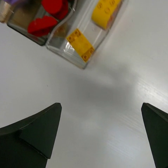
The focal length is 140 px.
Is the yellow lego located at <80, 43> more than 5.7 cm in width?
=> No.
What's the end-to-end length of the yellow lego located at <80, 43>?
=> 5.9 cm.
